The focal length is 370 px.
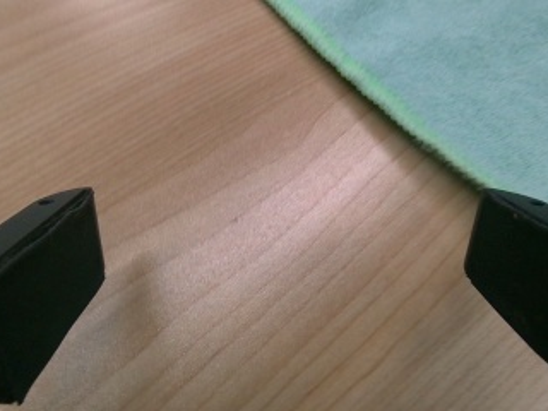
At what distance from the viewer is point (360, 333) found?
0.11 m

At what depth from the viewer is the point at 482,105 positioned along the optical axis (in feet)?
0.47

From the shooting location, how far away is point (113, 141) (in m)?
0.13

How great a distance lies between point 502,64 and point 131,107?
0.483ft

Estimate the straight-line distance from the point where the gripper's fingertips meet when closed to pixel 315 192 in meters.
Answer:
0.02

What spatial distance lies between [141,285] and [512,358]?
4.35 inches

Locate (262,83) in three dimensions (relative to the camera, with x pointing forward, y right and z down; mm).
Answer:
(142, -4, -47)

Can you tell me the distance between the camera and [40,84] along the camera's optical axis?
0.446 feet

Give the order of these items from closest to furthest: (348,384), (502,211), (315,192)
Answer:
1. (502,211)
2. (348,384)
3. (315,192)

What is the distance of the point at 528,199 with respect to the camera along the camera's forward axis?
80 millimetres

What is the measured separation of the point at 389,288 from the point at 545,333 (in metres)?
0.05

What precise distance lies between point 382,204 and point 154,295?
0.256 ft

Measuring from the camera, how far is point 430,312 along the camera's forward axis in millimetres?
112

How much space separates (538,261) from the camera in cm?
7.2

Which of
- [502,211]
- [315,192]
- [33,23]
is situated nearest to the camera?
[502,211]

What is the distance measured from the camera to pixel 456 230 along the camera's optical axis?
123mm

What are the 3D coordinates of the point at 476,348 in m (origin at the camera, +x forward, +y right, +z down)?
(0.109, 0.059, 0.041)

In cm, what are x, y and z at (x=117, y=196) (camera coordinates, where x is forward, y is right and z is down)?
(12.1, -5.2, -0.3)

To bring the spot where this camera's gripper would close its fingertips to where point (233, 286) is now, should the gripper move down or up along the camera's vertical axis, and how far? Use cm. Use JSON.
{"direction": "down", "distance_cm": 2.9}

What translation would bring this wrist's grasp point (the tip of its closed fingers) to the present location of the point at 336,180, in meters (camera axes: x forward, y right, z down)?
(0.020, 0.020, -0.004)

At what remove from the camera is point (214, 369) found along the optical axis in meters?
0.10

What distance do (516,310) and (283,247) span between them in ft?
0.20

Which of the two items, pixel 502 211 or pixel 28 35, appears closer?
pixel 502 211

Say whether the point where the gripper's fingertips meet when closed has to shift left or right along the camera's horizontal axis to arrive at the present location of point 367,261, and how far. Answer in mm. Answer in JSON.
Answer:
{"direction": "right", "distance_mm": 28}

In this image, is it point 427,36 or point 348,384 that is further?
point 427,36

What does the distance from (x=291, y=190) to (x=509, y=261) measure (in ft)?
0.21
